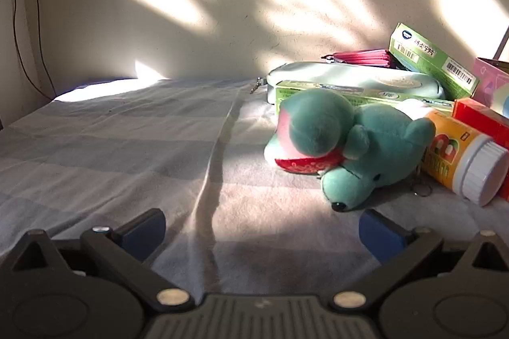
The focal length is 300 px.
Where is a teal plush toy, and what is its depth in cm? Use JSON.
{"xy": [365, 149], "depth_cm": 17.0}
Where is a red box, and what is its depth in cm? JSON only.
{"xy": [508, 134], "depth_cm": 16.9}
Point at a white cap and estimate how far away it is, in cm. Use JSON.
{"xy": [485, 174], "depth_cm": 15.7}
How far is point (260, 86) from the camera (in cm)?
44.6
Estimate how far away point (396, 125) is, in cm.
17.2
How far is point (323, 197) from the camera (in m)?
0.208
